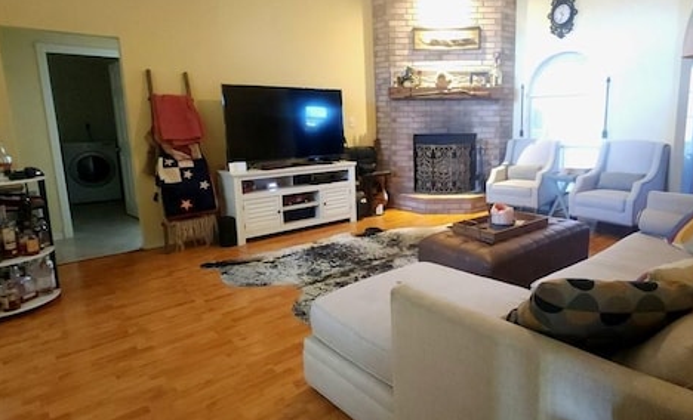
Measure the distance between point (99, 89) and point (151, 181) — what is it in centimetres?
369

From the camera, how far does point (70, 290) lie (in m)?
3.09

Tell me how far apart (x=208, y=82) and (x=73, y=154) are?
324cm

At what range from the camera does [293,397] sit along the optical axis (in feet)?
5.90

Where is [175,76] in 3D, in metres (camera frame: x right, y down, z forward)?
(-1.58, -1.26, 3.90)

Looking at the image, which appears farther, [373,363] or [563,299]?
[373,363]

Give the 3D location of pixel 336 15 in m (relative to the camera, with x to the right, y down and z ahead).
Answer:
(-0.10, -2.34, 4.82)

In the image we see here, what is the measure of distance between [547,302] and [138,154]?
151 inches

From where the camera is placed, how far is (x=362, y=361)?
4.94 ft

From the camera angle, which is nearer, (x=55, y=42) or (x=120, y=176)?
(x=55, y=42)

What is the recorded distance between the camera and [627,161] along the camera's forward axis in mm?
3928

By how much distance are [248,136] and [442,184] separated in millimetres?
2512

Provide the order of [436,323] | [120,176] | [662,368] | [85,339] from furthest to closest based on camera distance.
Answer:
[120,176] > [85,339] > [436,323] > [662,368]

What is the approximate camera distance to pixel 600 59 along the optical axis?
4.37 meters

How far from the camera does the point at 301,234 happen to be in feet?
14.0

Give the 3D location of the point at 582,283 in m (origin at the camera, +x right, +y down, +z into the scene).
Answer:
(0.52, 0.16, 0.88)

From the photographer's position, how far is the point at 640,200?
3.42 m

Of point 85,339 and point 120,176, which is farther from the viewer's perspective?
point 120,176

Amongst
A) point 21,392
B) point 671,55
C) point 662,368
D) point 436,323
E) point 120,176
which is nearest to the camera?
point 662,368

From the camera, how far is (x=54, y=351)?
2.29 m

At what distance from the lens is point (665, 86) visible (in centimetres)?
386

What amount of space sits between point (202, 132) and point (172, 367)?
2454mm

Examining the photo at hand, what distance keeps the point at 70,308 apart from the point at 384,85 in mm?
3951
